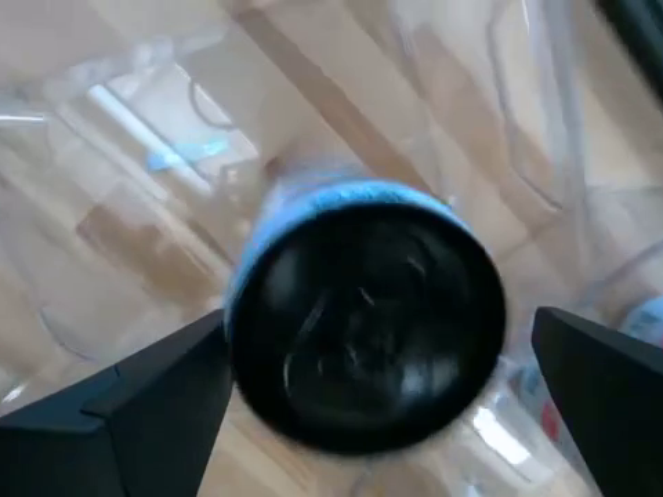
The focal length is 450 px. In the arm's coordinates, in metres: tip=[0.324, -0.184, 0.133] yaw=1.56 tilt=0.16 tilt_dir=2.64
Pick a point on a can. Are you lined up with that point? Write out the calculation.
Can: at (366, 320)
Spot straight below the gripper: (392, 324)
Error right in the image ≈ -0.009 m
Error up in the image ≈ 0.009 m
Image right, in the arm's axes = (cos(yaw), sin(yaw)) = (cos(1.56), sin(1.56)) = (0.011, 1.000)
Image up, in the arm's axes = (-sin(yaw), cos(yaw)) = (-1.000, 0.011)
Move = error right × image right + error up × image up = -0.009 × (0.011, 1.000) + 0.009 × (-1.000, 0.011) = (-0.009, -0.009) m
Goal = tip + move = (0.324, -0.184) + (-0.009, -0.009) = (0.315, -0.193) m
Distance to move = √((-0.009)² + (-0.009)²) = 0.013 m
Lined up (within 0.02 m)? 0.013 < 0.02, so yes
